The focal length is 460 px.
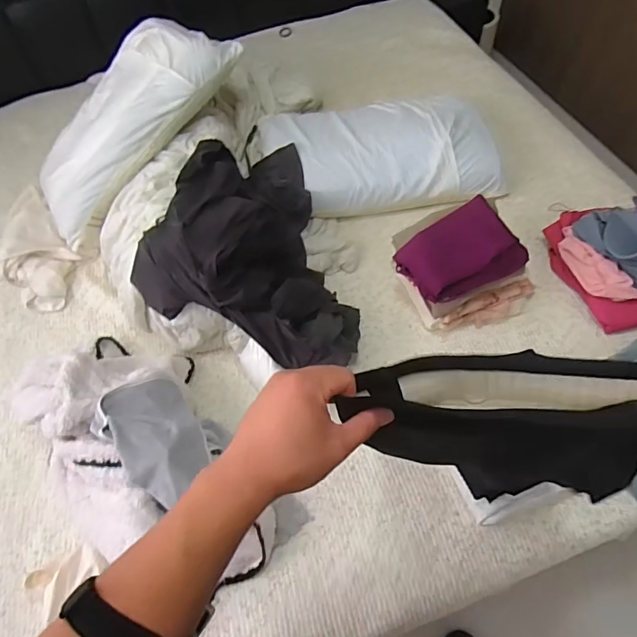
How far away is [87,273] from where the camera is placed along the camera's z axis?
124.5 cm

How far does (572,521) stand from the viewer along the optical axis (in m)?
0.852

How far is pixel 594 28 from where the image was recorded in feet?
6.317

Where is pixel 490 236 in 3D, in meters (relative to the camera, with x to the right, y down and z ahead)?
(0.367, -0.174, 0.978)

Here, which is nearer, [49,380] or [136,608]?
[136,608]

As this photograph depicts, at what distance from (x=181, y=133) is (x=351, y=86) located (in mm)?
715

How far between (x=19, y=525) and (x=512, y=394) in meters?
0.982

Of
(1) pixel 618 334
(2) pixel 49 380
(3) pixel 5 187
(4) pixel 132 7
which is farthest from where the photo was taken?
(4) pixel 132 7

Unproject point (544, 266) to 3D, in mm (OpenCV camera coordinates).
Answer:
(571, -132, 1158)

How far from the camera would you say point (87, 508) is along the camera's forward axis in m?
0.870

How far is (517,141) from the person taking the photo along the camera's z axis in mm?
1393

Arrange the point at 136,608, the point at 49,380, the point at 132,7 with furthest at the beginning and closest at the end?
the point at 132,7, the point at 49,380, the point at 136,608

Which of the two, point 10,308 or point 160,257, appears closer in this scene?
point 160,257

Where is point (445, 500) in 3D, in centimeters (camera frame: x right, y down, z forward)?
(24.6, 35.3, 88.5)

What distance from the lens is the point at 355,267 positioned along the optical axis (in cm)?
120.3

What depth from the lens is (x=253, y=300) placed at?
0.961 metres

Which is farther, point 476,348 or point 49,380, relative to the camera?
point 476,348

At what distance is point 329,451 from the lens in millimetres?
346

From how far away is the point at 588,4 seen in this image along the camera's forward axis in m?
1.907

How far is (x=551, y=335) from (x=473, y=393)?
77.6 centimetres

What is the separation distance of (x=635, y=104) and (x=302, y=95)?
4.768ft

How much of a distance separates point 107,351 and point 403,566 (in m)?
0.787

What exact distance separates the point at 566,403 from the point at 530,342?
740 mm
